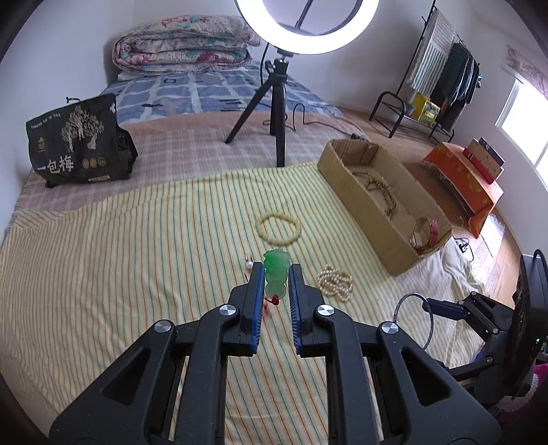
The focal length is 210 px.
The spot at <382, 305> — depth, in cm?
24.1 cm.
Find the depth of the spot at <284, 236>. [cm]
28.5 cm.
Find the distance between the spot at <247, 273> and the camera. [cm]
23.7 cm.
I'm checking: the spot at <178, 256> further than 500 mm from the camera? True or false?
False.
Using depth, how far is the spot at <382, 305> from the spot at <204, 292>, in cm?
22.7 cm.
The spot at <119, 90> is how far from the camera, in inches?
23.5 in.
